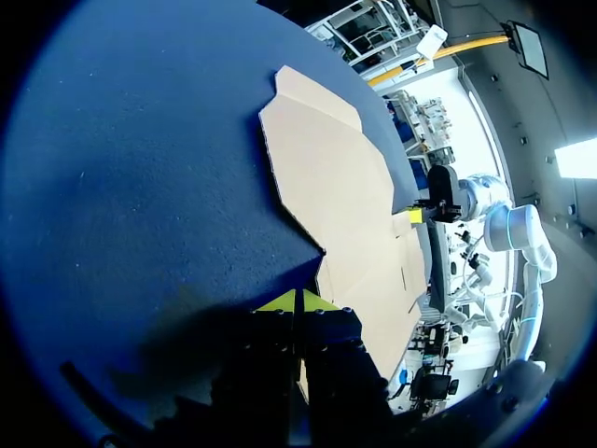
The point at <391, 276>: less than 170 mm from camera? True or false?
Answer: false
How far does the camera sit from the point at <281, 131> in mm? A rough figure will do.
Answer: 131 mm
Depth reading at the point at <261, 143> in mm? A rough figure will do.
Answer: 123 mm
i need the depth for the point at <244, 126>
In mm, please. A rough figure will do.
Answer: 115 mm
